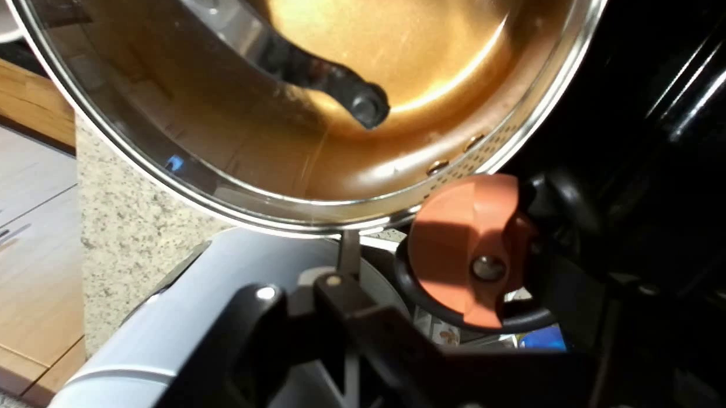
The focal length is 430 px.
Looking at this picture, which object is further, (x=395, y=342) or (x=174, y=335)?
(x=174, y=335)

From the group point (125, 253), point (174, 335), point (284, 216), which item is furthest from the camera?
point (125, 253)

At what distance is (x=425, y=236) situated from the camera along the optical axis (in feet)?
0.51

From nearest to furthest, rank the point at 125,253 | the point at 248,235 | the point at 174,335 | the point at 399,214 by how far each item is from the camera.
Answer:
1. the point at 399,214
2. the point at 174,335
3. the point at 248,235
4. the point at 125,253

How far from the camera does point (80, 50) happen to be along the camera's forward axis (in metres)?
0.19

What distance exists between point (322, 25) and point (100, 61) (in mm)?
113

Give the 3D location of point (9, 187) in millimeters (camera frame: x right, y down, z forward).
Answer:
(-1171, -56, 1426)

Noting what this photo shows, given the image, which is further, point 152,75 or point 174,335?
point 174,335

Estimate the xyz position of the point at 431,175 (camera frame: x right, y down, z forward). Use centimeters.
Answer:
(3.2, -1.3, 19.7)

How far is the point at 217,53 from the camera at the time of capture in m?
0.24

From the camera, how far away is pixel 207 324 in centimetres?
29.4

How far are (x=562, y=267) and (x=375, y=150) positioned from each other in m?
0.12

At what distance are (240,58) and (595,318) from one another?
0.22 meters

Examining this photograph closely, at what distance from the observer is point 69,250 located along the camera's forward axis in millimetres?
1283

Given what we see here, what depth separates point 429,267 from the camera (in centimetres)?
15.9

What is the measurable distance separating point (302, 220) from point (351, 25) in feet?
0.38

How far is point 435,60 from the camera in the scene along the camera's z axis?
0.768 ft

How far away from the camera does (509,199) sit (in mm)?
140

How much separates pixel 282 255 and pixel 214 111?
17.3 centimetres

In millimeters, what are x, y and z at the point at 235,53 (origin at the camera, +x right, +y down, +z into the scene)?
(-72, -85, 242)

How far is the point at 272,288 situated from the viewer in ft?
0.39

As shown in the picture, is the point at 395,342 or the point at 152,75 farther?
the point at 152,75

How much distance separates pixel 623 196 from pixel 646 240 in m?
0.03
